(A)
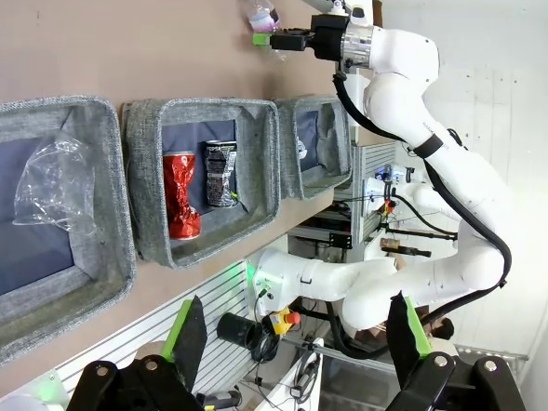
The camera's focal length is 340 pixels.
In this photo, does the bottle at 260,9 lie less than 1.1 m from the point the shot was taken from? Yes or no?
yes
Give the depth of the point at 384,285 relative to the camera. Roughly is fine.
About 0.81 m.
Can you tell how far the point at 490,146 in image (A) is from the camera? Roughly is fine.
2.99 m from the camera.
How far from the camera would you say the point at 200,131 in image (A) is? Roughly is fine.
Roughly 0.54 m.
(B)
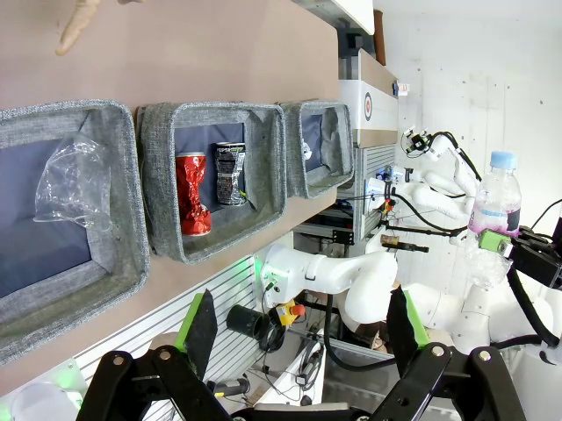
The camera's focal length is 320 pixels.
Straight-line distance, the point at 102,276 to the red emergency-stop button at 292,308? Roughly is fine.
My estimate is 0.80 m.
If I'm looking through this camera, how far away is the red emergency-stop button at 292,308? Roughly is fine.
1.08 m, roughly.
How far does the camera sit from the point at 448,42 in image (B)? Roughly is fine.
The camera is 2.91 m from the point at 448,42 in image (B).
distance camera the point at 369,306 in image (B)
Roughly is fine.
Somewhere near 0.80 m.
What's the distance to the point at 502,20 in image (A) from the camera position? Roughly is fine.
I'd say 2.61 m.
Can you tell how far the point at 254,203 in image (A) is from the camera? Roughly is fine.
Looks like 0.65 m.
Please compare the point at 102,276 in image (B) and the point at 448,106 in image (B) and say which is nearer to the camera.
The point at 102,276 in image (B) is closer.
